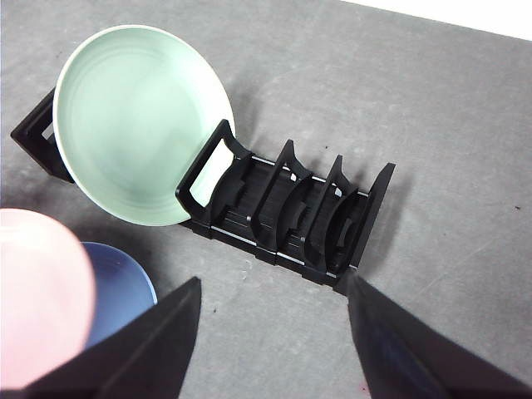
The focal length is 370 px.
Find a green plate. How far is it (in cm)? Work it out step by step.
Position in the image: (139, 100)
Edges: (95, 202), (179, 39)
Apparent span = √((179 - 95)² + (202 - 39)²) = 183 px
Real span ≈ 19.3 cm
Distance from the camera = focal length × real span / apparent span = 370 × 19.3 / 183 = 39.0 cm
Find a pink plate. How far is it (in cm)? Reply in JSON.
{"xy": [48, 287], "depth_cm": 32.2}
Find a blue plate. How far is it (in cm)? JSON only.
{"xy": [125, 287], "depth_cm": 39.0}
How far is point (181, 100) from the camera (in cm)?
43.1
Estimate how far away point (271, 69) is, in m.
0.554
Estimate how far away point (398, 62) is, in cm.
54.4
